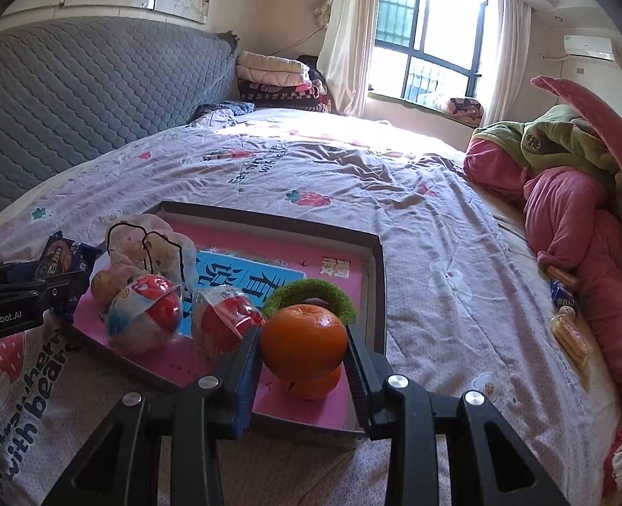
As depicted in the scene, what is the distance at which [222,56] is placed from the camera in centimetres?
124.2

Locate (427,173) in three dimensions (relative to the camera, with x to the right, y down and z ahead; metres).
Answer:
(0.311, -0.216, 0.631)

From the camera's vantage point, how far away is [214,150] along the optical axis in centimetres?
58.8

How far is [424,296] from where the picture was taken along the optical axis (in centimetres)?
26.3

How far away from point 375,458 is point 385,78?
138.95 inches

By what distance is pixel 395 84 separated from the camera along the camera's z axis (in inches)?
105.74

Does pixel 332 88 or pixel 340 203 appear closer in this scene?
pixel 340 203

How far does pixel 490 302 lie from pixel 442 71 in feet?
11.80

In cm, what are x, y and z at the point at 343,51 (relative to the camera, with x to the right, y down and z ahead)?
(31.8, -192.2, 194.1)

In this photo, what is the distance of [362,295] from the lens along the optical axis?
24.9 centimetres

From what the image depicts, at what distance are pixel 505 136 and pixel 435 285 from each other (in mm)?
783

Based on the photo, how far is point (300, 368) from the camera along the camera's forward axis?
94mm

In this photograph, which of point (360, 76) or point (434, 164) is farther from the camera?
point (360, 76)

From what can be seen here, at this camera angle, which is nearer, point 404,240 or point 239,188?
point 404,240

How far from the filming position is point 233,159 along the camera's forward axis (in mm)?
547

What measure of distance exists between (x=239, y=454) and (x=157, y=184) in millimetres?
457

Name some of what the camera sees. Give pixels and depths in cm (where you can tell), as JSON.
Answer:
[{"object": "green ring", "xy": [309, 293]}, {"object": "cloth pouch", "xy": [145, 244], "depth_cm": 21.9}, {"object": "grey quilted headboard", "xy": [72, 94]}, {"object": "small yellow fruit", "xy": [102, 284], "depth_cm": 18.6}]

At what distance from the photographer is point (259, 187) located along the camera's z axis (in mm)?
447
